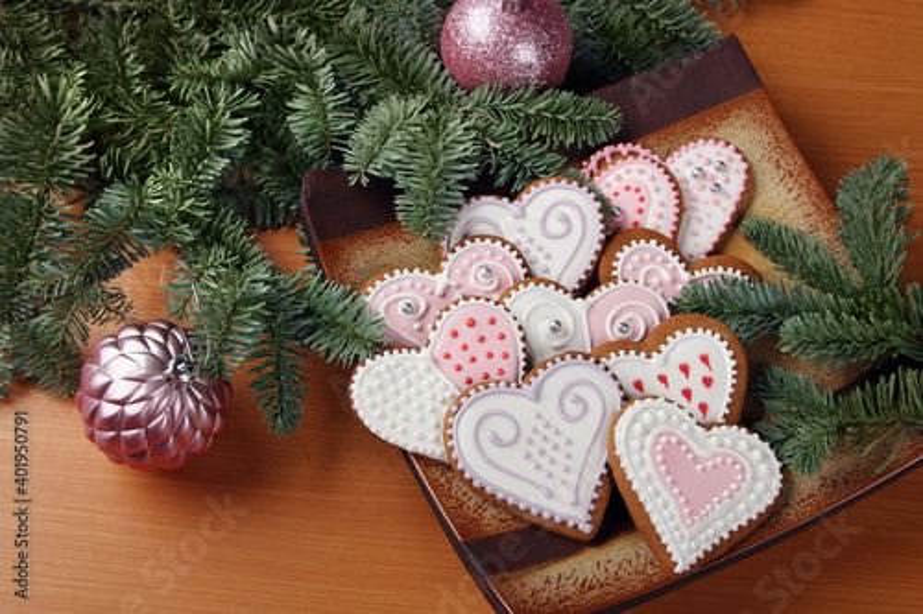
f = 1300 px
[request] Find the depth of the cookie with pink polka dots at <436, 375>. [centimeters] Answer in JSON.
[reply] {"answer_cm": 51.1}
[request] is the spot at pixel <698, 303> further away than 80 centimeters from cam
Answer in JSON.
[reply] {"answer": false}
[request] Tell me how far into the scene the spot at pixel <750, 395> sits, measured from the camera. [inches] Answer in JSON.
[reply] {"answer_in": 20.8}
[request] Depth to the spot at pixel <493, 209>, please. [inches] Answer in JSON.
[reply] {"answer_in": 21.5}
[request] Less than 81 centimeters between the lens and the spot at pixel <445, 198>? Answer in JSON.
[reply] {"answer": true}
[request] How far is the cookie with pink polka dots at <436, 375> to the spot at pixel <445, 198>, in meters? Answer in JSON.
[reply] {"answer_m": 0.074}
